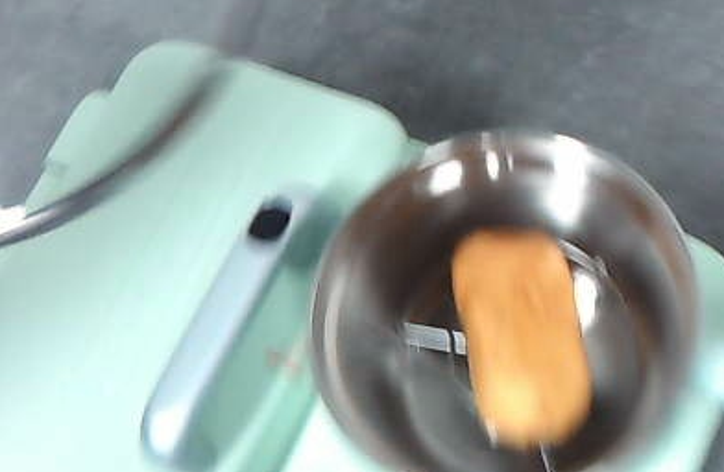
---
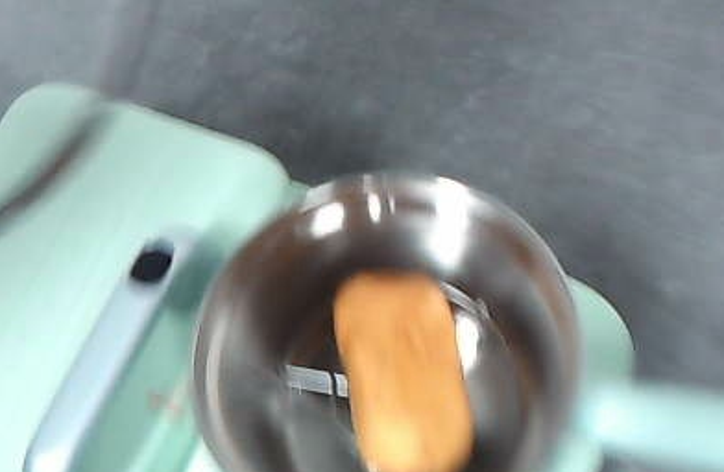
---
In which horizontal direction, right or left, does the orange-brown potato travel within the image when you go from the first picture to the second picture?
left
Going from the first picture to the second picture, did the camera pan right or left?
right
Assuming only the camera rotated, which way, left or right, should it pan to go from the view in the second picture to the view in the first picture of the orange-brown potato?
left
